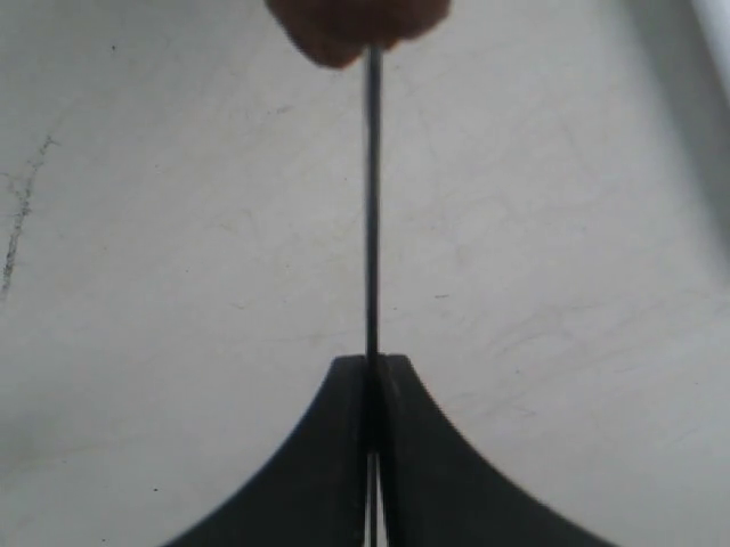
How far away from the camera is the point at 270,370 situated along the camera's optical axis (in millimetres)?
211

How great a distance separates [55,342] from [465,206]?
155 mm

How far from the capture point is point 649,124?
0.556 ft

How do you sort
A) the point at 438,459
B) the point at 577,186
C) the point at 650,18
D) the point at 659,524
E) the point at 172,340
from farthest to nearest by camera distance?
the point at 659,524 → the point at 172,340 → the point at 577,186 → the point at 650,18 → the point at 438,459

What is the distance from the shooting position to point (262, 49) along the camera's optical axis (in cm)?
16.1

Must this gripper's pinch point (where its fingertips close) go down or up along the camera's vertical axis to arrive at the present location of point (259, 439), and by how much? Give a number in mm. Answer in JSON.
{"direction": "down", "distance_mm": 45}

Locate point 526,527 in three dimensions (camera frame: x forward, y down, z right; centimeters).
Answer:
(6.1, 3.0, 1.7)

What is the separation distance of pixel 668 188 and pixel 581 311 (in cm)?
5.0

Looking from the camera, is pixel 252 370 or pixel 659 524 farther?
pixel 659 524

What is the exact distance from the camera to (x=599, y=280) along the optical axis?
0.193 m

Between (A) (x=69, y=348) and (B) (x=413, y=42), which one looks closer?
(B) (x=413, y=42)

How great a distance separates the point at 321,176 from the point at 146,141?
0.178ft

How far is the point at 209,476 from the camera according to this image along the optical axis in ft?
0.772

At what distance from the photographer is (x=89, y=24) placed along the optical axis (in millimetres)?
159

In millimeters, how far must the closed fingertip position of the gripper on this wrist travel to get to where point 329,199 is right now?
79

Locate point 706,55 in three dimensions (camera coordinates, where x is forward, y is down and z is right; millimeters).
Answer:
(158, -54, 96)

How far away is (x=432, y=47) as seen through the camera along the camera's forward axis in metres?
0.161

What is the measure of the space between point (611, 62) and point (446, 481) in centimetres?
13.7

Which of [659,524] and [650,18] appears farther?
[659,524]

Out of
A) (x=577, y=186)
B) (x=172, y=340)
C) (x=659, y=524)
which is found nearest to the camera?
(x=577, y=186)

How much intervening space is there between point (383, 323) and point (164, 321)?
0.078m

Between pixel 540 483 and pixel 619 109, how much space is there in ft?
0.503

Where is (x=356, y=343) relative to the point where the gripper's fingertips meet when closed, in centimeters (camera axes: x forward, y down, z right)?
(8.6, 0.3, -0.4)

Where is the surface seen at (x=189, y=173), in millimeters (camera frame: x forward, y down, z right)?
(178, -24, -55)

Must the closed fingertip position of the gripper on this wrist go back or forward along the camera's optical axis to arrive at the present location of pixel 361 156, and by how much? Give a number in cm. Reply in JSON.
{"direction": "forward", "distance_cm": 5.5}

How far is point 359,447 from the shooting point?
0.084m

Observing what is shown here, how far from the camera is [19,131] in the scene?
0.566 feet
